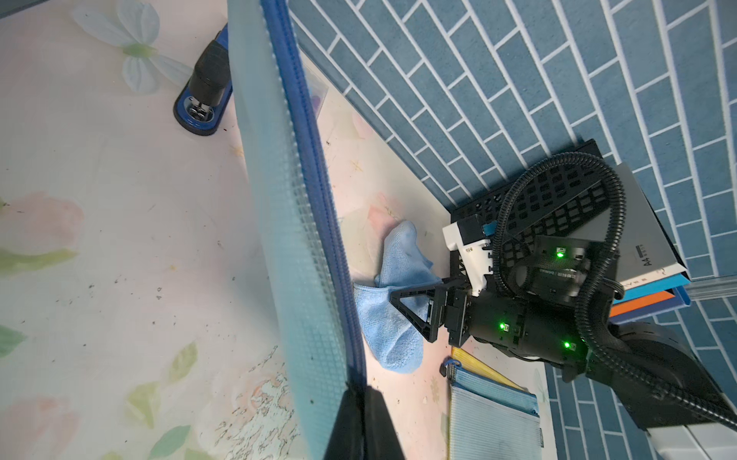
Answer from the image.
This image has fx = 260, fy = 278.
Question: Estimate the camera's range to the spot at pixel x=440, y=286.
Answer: About 324 millimetres.

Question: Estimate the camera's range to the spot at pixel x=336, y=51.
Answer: About 448 millimetres.

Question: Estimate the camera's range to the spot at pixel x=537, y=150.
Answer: About 501 millimetres.

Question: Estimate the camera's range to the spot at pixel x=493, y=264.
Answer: About 297 millimetres.

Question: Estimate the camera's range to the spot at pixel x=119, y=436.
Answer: About 183 millimetres.

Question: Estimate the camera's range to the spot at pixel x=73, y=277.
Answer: About 190 millimetres.

